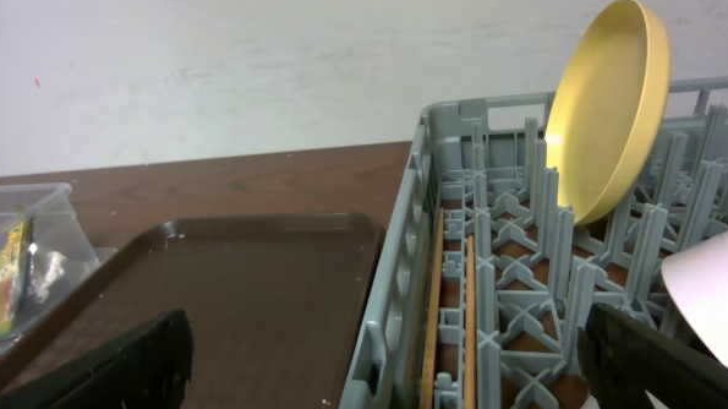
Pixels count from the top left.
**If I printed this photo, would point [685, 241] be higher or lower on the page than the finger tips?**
Higher.

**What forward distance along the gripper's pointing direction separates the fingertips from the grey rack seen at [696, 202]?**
19.2 cm.

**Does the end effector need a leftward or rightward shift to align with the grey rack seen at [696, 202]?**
Right.

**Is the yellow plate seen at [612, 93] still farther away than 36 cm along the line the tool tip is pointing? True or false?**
False.

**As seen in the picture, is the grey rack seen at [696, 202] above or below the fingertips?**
Above.

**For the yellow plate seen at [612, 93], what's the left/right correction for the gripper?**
Right 19.0 cm.

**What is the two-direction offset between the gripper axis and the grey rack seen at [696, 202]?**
Right 23.3 cm, down 5.3 cm.

